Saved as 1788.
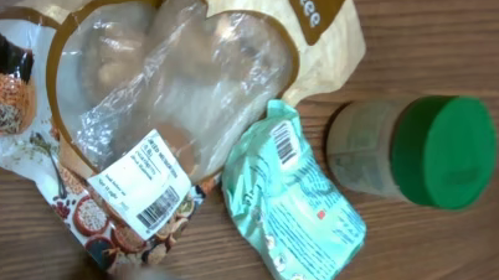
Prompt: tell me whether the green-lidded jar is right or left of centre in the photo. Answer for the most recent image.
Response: right

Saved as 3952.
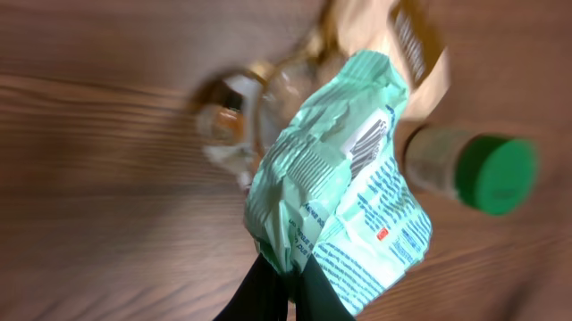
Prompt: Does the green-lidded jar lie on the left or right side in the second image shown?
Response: right

